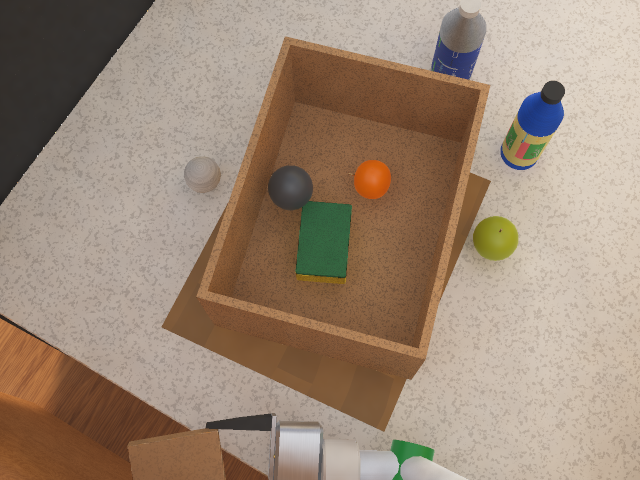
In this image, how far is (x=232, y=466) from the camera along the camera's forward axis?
66.44 inches

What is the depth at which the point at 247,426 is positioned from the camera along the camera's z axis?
0.973 m

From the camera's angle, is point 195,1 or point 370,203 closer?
point 370,203

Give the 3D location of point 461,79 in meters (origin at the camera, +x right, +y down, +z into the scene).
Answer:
(0.198, -0.225, 1.080)

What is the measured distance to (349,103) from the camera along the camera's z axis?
3.981 feet

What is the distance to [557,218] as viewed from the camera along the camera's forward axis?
1.196 m

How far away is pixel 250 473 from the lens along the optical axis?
5.520ft

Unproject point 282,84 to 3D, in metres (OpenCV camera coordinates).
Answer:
(-0.055, -0.226, 1.119)

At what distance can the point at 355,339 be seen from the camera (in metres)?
0.963

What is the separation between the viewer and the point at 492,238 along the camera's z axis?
112.3 centimetres

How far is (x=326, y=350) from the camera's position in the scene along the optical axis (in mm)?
1082

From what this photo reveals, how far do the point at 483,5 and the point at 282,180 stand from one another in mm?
507

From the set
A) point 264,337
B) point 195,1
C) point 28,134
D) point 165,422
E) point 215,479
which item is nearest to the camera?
point 215,479

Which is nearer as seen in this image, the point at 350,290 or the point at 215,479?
the point at 215,479

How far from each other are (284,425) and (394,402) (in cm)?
20.0

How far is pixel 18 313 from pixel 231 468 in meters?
0.708

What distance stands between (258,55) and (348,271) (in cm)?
40.7
